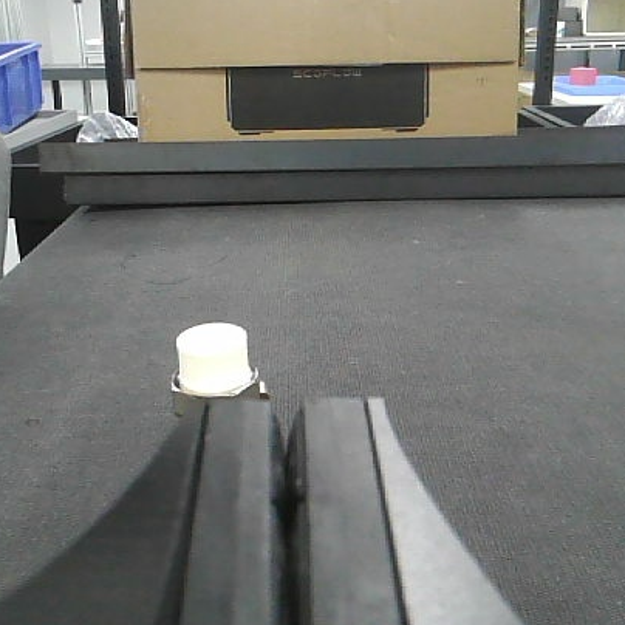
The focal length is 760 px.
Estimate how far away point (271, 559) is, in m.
0.07
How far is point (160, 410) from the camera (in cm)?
46.3
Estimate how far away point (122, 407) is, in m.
0.47
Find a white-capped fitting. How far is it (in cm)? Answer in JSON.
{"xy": [215, 361], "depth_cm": 33.4}
